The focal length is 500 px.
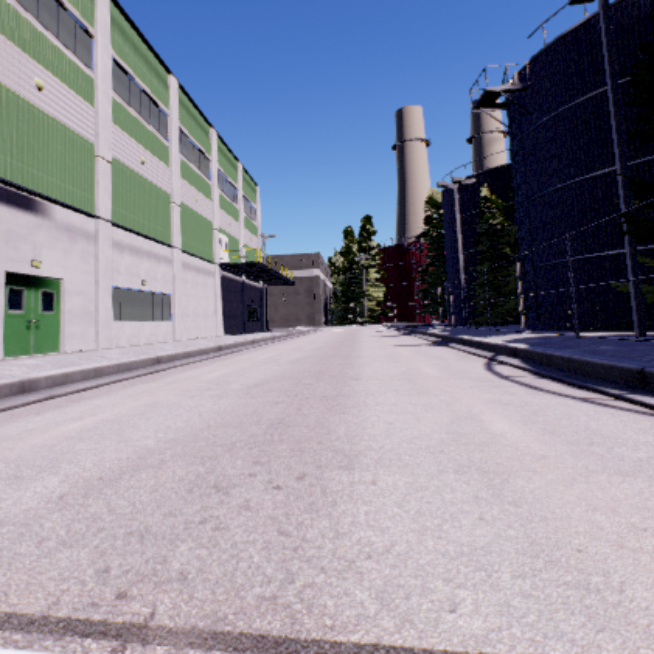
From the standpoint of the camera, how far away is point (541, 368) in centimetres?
804

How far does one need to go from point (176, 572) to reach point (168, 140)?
27.8 m

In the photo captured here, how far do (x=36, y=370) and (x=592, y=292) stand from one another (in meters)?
19.8

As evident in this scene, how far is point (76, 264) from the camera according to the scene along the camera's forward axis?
660 inches

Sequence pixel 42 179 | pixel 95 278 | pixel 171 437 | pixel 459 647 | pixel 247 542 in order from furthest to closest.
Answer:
pixel 95 278
pixel 42 179
pixel 171 437
pixel 247 542
pixel 459 647

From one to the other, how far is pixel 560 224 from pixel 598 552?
22.4 m

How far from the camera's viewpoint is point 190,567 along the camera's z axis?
6.22 ft

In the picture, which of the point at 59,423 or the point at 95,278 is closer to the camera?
the point at 59,423

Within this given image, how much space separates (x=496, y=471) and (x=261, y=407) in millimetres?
2815

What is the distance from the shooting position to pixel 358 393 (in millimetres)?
6292

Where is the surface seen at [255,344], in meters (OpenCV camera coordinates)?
(-3.06, 0.64, 20.60)

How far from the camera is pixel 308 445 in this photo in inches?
148

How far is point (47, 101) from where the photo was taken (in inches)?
586

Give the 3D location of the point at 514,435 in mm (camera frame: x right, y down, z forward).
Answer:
(1349, 774, 4005)

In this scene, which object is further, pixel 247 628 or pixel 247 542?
pixel 247 542

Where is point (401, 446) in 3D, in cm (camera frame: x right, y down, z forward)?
(49, 81, 369)

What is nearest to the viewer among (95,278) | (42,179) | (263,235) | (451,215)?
(42,179)

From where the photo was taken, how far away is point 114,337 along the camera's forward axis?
19544mm

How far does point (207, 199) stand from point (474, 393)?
30011mm

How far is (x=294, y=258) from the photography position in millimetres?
73971

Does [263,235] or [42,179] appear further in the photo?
[263,235]

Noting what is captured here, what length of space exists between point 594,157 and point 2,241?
2122cm

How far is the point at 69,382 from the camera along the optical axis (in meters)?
7.30
